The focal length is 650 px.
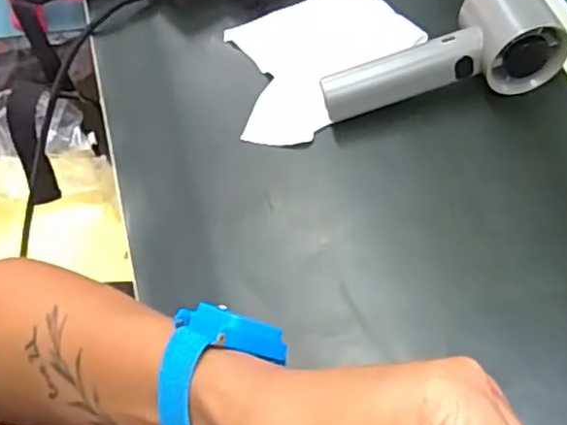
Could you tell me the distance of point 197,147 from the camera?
444 millimetres

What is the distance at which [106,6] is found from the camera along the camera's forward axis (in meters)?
0.529

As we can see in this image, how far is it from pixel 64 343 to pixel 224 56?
0.263 meters

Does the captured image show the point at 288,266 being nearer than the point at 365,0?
Yes

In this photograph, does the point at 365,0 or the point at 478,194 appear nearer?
the point at 478,194

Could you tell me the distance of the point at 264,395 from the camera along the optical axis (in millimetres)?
214

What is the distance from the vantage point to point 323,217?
40.8 centimetres

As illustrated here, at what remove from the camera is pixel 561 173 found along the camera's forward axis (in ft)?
1.261

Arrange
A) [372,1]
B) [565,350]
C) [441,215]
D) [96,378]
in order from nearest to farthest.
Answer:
[96,378] < [565,350] < [441,215] < [372,1]

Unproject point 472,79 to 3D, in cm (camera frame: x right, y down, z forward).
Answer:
(12.5, -8.9, 42.1)

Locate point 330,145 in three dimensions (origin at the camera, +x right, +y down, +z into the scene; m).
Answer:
(0.031, -0.044, 0.428)

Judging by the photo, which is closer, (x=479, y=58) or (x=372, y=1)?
(x=479, y=58)

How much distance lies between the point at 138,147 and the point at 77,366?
19.4 cm

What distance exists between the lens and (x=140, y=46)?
1.699ft

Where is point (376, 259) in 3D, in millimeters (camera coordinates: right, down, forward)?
(55, 28, 387)

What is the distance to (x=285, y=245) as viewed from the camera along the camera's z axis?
0.404 meters

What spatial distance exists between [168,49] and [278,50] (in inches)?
3.59

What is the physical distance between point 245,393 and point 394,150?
23.4cm

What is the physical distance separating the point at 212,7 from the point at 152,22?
49 mm

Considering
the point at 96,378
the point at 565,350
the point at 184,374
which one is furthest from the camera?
the point at 565,350

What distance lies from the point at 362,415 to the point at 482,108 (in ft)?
0.938

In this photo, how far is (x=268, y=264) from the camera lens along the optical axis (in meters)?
0.399

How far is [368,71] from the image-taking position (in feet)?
1.349
